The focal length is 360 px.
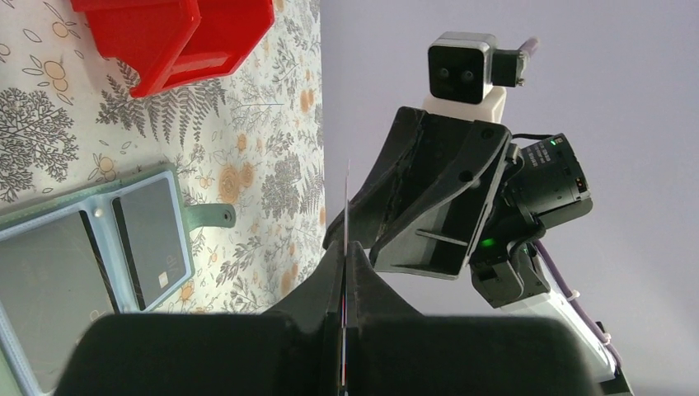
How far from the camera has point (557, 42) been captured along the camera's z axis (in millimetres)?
651

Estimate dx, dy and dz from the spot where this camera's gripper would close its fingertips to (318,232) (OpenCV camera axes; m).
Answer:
(-0.064, 0.043, 0.567)

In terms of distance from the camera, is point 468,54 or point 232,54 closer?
point 468,54

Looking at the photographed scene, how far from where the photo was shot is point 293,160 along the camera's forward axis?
567 millimetres

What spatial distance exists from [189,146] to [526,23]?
647 millimetres

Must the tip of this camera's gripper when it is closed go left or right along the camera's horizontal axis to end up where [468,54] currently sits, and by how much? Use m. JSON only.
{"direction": "right", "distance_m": 0.079}

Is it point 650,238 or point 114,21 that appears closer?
point 114,21

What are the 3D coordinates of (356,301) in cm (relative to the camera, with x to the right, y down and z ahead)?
(0.1, 2.3, 8.3)

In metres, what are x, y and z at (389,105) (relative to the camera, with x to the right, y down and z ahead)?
(0.080, -0.202, 0.740)

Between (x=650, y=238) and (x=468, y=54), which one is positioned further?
(x=650, y=238)

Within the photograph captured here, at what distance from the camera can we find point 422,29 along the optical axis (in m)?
0.70

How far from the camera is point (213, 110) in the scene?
34.9 centimetres

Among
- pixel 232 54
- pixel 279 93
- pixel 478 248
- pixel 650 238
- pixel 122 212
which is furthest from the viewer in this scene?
pixel 650 238

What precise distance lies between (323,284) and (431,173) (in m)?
0.17

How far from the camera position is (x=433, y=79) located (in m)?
0.26

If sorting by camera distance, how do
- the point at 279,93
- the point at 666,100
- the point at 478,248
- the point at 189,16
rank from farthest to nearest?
the point at 666,100 > the point at 279,93 > the point at 478,248 > the point at 189,16

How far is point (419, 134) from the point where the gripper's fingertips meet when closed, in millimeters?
123

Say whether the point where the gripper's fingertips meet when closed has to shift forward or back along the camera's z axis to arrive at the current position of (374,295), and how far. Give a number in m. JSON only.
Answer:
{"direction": "back", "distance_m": 0.063}

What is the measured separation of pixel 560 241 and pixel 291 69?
0.62 meters

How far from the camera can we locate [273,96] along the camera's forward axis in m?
0.49

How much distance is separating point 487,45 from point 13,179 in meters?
0.28

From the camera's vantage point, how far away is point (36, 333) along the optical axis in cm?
18.0

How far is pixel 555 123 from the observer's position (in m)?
0.68

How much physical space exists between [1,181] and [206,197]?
0.17m

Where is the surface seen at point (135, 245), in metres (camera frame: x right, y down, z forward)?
(-0.149, 0.030, 0.243)

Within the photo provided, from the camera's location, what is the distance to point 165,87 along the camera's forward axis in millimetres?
234

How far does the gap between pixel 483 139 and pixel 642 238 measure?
0.69m
